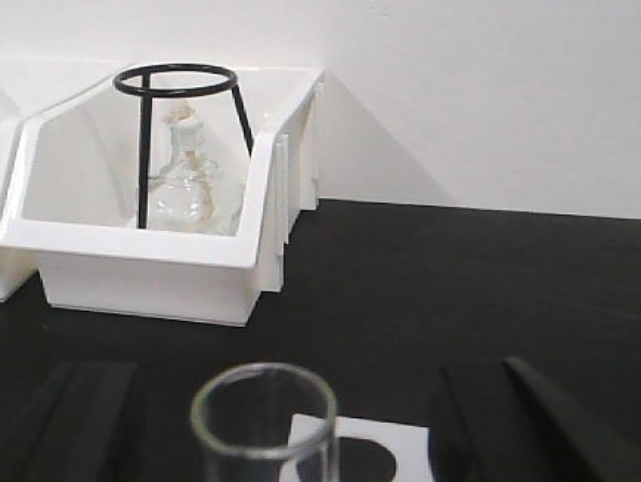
Is distance camera to the surface at (550, 215) smaller than 200 mm? Write 1 for yes and 0 for no.
=> 0
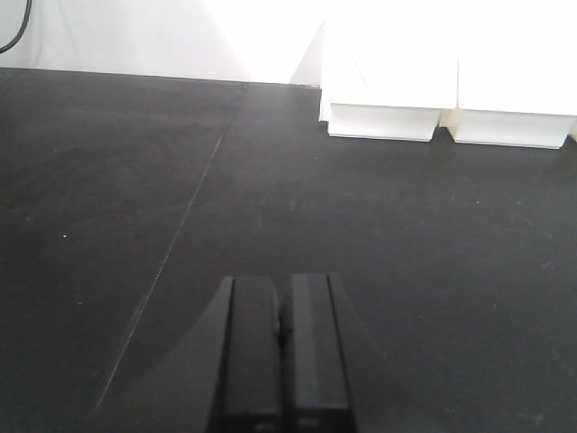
Is distance camera to the surface at (399, 355) smaller than 500 mm? Write 1 for yes and 0 for no.
=> 1
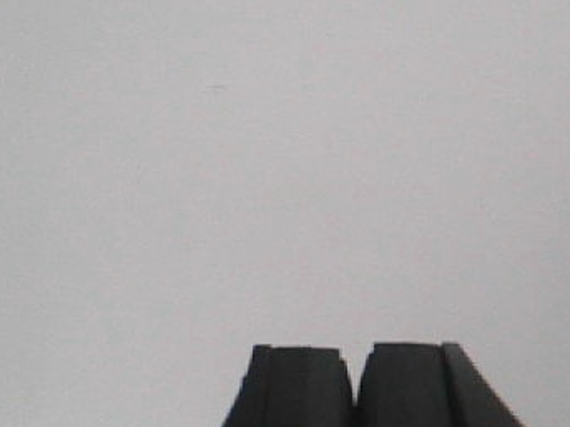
Is distance camera to the surface at (5, 265) smaller than 1000 mm? Write 1 for yes and 0 for no.
=> 1
